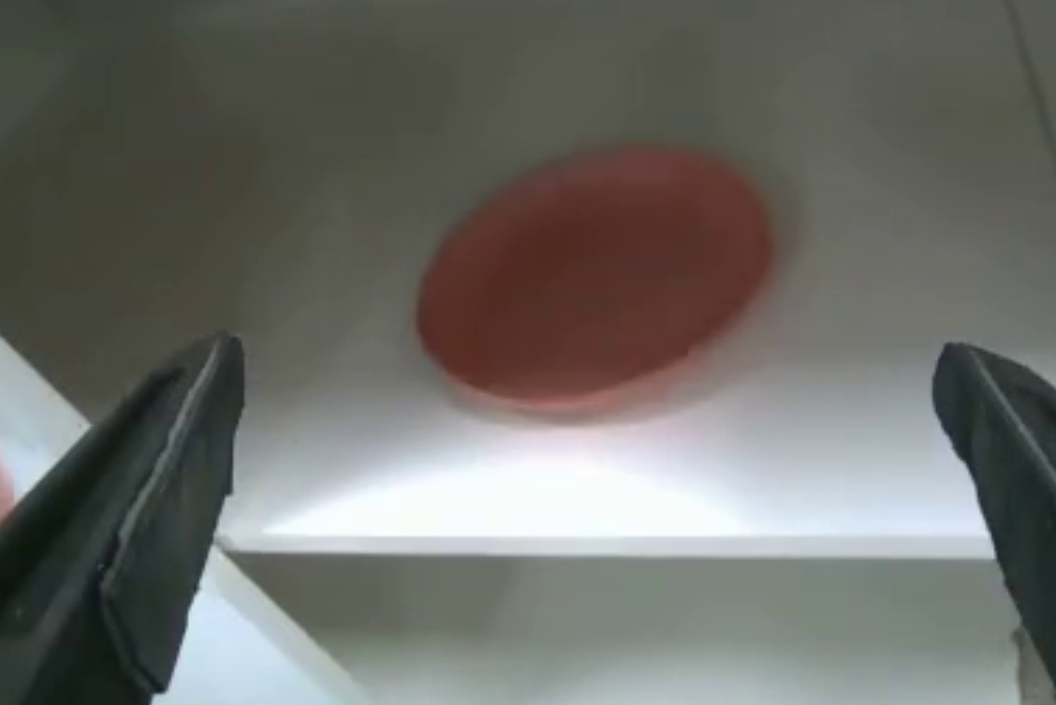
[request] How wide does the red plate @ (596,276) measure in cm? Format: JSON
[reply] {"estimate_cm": 17}
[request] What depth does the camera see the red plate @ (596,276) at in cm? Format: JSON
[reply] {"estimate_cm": 44}
